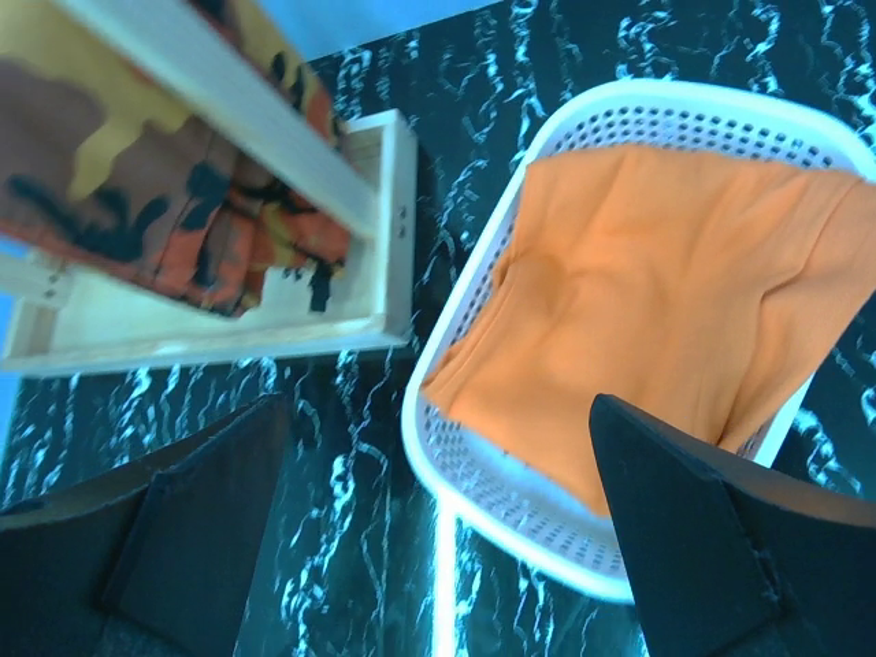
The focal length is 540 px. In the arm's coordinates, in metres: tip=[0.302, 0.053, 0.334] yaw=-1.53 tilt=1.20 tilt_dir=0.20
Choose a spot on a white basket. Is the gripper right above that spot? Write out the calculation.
White basket: pixel (500, 496)
Spot straight below the gripper: (579, 462)
Error right in the picture ≈ -0.066 m
Error up in the picture ≈ -0.022 m
Picture right, in the arm's axes = (cos(yaw), sin(yaw)) = (cos(-1.53), sin(-1.53)) = (0.041, -0.999)
Picture up, in the arm's axes = (-sin(yaw), cos(yaw)) = (0.999, 0.041)
Move = error right × picture right + error up × picture up = -0.066 × (0.041, -0.999) + (-0.022) × (0.999, 0.041) = (-0.025, 0.065) m
New position = tip + move = (0.302, 0.053) + (-0.025, 0.065) = (0.277, 0.118) m
Distance to move = √((-0.025)² + 0.065²) = 0.070 m
Lined up (within 0.02 m)? 0.070 ≥ 0.02, so no
